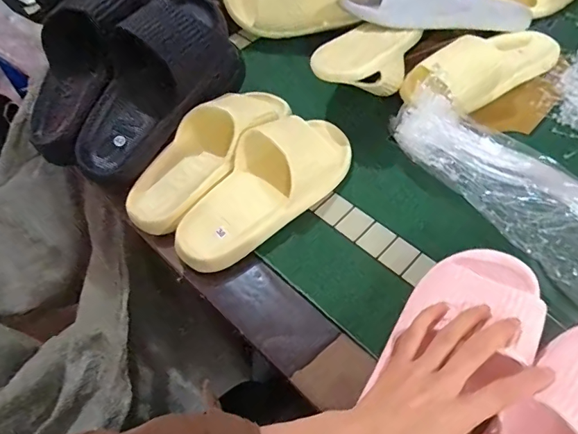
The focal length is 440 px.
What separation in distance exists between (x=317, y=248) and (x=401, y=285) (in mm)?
98

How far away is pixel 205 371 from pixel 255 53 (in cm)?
61.3

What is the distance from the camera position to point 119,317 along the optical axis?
1.937ft

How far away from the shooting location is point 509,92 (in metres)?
0.618

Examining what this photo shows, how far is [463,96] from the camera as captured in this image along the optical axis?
1.861 ft

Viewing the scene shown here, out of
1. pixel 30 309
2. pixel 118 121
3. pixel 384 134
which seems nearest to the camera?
pixel 118 121

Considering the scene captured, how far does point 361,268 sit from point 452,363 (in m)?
0.153

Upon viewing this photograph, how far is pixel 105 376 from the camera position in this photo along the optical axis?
0.572 metres

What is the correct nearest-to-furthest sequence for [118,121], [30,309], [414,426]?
[414,426] → [118,121] → [30,309]

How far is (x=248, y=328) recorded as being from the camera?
43.4 centimetres

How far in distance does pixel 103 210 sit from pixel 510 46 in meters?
0.658

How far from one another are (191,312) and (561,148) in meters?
0.660

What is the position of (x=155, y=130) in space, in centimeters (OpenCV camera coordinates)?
(-16.0, -10.3, 52.3)

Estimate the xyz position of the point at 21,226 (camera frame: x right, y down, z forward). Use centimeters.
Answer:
(-48.0, 1.8, 78.3)

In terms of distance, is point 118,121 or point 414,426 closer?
point 414,426

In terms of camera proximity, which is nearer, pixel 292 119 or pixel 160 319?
pixel 292 119

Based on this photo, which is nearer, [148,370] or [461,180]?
[461,180]

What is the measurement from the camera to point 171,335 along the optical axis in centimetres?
84.0

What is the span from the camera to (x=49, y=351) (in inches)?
23.27

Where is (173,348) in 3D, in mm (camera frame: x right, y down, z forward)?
(-227, 257, 850)

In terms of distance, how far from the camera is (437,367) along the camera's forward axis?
34.0cm

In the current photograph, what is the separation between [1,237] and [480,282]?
2.558 ft

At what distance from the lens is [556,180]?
1.603 feet
